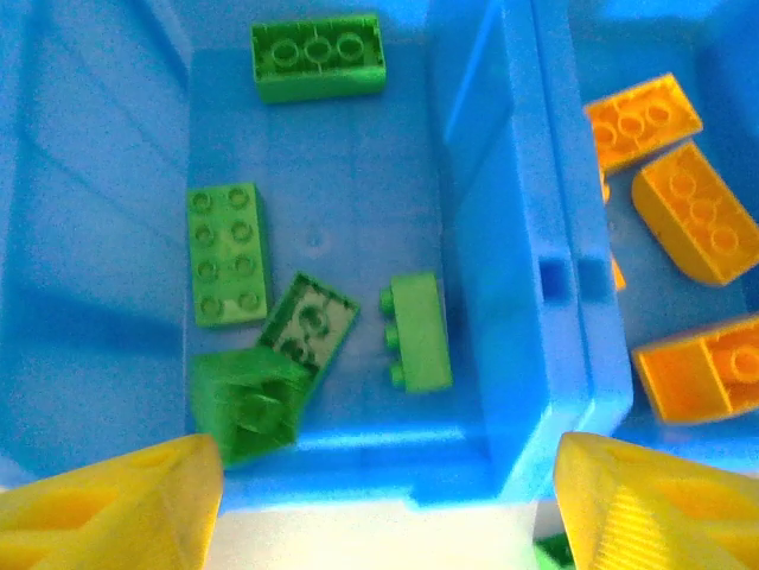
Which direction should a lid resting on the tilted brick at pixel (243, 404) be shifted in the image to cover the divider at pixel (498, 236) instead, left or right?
right
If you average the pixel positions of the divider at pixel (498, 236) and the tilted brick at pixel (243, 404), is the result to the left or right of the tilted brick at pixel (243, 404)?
right
